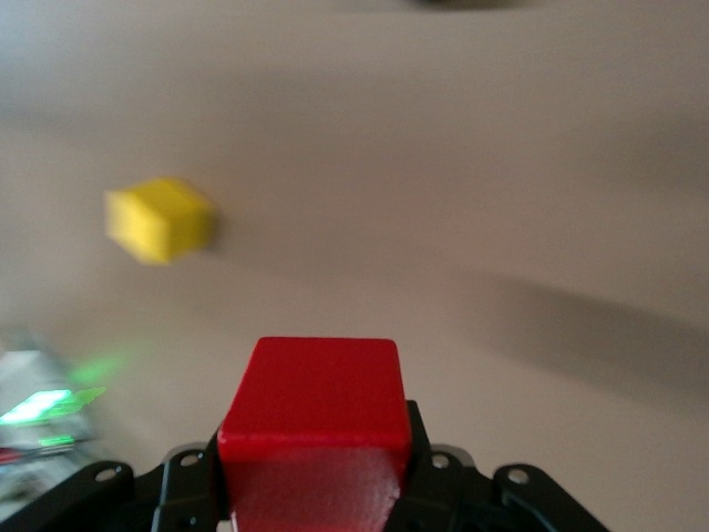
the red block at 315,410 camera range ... 4.6 inches
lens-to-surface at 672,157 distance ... 7.4 inches
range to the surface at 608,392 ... 9.9 inches
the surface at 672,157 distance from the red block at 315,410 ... 7.5 inches
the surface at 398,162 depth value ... 10.1 inches
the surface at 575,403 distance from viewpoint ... 10.4 inches
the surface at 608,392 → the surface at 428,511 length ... 8.3 inches
